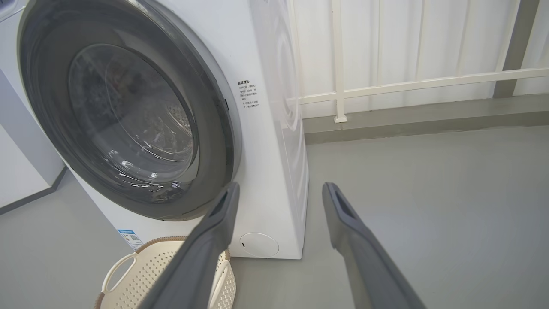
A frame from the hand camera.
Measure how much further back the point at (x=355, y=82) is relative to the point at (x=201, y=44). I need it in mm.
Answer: approx. 774 mm
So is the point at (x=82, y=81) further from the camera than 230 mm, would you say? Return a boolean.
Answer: true
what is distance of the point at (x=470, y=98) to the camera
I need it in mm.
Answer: approx. 1108 mm
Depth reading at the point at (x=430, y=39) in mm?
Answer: approx. 956 mm
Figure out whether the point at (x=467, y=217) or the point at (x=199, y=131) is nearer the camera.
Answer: the point at (x=199, y=131)
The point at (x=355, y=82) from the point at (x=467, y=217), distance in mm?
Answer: approx. 768 mm
